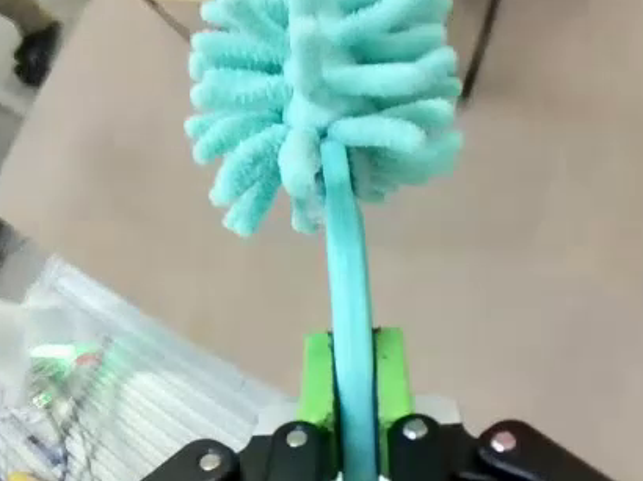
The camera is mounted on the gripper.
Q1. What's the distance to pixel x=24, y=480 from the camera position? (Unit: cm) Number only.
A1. 85.7

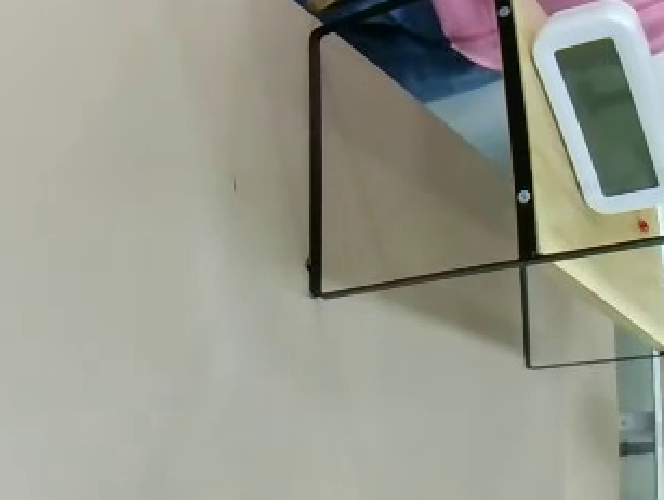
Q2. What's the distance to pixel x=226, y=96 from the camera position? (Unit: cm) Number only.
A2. 47.2

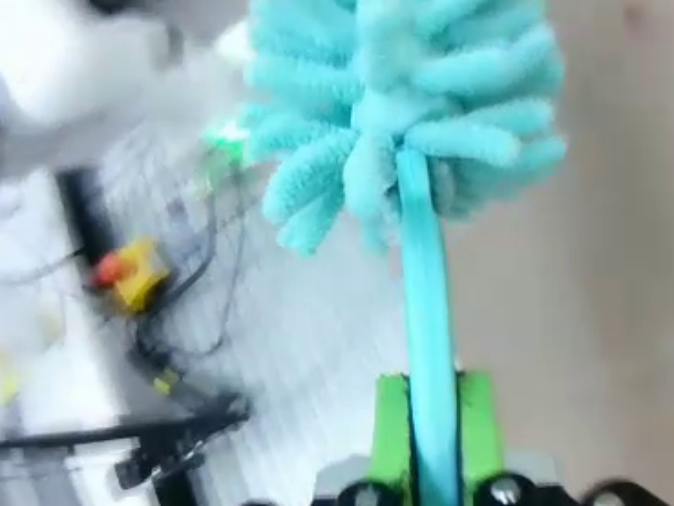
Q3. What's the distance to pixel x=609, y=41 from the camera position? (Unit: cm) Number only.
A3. 48.6

